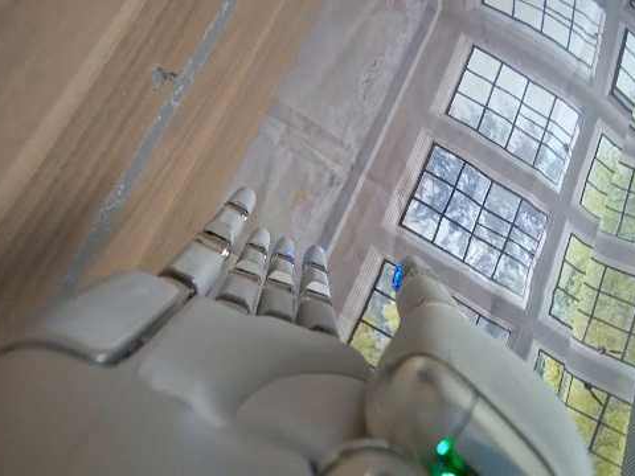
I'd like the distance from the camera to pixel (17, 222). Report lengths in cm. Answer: Roughly 14.4 cm.
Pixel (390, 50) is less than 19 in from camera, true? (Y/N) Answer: N
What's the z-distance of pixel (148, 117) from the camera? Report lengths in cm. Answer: That's 21.2 cm.
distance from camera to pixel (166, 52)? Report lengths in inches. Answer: The depth is 7.9 in.
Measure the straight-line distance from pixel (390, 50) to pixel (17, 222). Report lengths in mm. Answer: Close to 637 mm.
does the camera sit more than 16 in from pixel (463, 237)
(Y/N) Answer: Y
